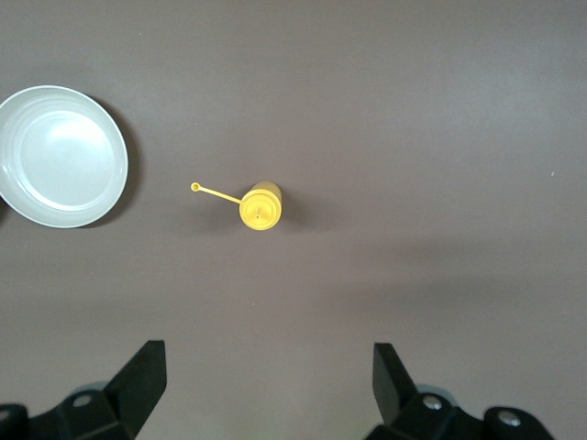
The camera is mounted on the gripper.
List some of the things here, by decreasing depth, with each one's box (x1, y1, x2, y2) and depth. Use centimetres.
white plate: [0, 86, 128, 228]; 51.5 cm
yellow plastic bottle: [191, 181, 282, 230]; 39.1 cm

